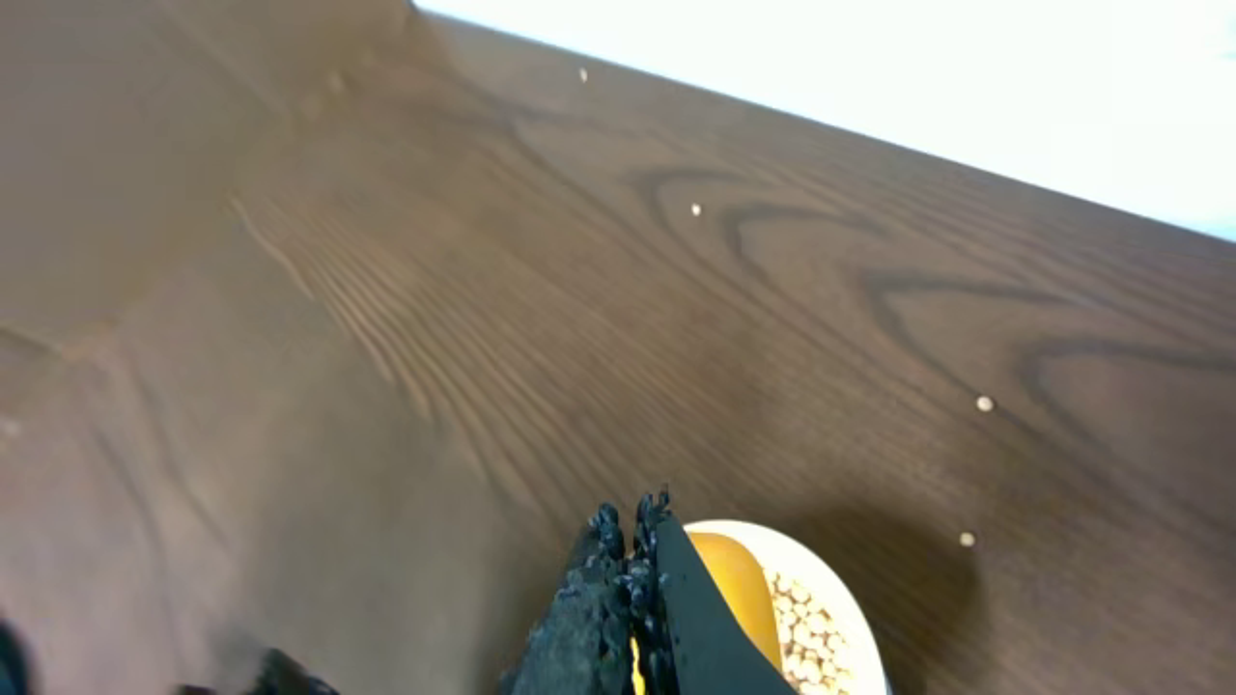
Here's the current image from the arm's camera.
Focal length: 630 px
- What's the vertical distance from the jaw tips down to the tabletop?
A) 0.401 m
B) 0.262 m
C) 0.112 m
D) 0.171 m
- B)
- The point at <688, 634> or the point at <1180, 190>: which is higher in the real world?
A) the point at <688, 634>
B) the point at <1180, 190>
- A)
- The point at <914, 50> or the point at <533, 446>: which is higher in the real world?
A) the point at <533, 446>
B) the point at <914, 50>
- B)
